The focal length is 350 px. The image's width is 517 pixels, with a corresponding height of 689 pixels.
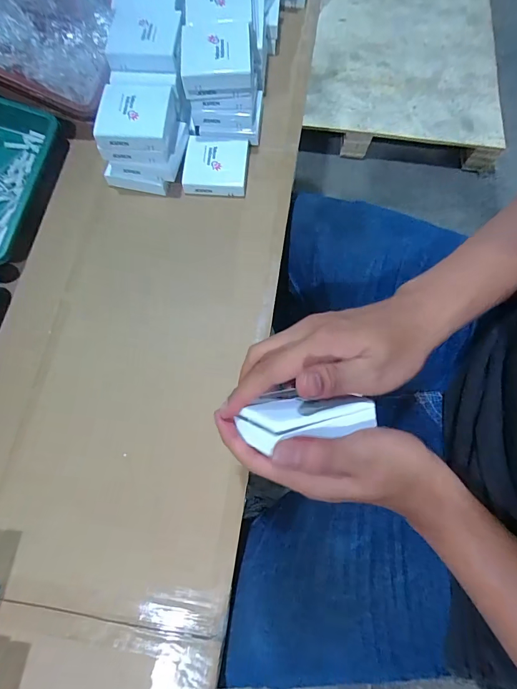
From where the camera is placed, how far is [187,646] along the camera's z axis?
34.9 centimetres

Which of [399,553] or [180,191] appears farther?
[180,191]

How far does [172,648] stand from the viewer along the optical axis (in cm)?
35.0

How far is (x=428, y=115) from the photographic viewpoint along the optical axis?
1.356 meters

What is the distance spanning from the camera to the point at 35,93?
1.549 ft

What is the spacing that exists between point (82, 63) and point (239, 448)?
0.598m

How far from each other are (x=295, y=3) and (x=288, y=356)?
0.655 m

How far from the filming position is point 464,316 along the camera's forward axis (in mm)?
274

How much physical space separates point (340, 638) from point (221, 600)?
0.119 metres

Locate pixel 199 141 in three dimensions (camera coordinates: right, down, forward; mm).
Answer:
(-83, -287, 493)

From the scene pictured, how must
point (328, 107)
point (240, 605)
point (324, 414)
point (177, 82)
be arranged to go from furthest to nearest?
point (328, 107) > point (177, 82) > point (240, 605) > point (324, 414)

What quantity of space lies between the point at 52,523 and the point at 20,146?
492mm

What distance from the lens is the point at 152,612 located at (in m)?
0.358

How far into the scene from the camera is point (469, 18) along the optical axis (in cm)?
158.1

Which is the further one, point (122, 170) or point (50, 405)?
point (122, 170)

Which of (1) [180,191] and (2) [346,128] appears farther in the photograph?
(2) [346,128]

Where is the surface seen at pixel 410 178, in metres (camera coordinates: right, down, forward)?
(0.634, -0.694, 1.460)

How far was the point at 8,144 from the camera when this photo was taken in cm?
48.2

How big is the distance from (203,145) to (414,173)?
127.6cm

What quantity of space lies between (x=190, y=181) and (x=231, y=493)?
1.319ft

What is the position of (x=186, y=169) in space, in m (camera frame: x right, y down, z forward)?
(-0.098, -0.239, 0.477)

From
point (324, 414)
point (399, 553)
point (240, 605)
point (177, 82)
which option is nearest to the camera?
point (324, 414)

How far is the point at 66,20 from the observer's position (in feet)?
1.692
